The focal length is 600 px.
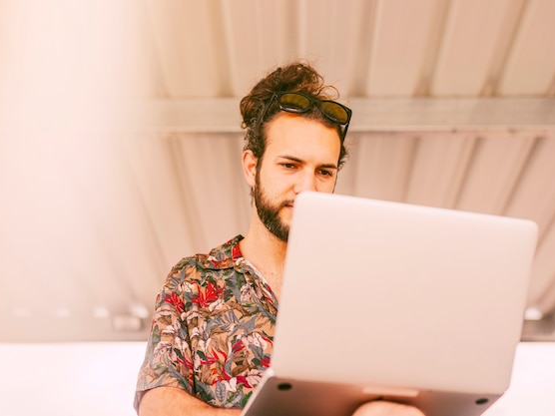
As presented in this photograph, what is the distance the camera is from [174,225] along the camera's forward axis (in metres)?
3.43

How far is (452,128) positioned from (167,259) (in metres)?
2.03

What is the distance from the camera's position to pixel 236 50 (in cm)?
230

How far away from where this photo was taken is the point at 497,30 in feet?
7.19

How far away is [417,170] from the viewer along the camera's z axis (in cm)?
296

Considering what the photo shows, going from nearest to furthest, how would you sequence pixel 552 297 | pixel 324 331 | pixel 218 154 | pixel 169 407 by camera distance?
pixel 324 331 → pixel 169 407 → pixel 218 154 → pixel 552 297

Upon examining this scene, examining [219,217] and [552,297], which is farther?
[552,297]

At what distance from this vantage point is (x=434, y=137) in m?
2.71

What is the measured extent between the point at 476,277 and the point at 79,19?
1.87 metres

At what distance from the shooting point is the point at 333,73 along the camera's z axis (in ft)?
7.85

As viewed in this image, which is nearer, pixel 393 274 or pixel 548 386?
pixel 393 274

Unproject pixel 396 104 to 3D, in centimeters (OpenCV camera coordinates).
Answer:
(50, -43, 248)

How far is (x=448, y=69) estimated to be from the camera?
2368mm

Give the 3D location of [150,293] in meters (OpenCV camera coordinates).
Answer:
(-0.89, 0.60, 4.17)

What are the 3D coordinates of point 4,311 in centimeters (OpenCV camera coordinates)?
(-202, 77, 439)

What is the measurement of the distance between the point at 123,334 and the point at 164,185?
6.10 ft

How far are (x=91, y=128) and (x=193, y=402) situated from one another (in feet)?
5.65

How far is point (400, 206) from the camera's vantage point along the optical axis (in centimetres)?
81

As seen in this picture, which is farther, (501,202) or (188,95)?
(501,202)

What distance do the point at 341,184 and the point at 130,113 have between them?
1.13 meters

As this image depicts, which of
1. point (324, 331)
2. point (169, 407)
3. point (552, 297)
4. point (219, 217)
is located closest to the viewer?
point (324, 331)

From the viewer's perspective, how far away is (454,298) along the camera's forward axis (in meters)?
0.83

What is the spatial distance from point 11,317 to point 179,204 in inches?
81.1
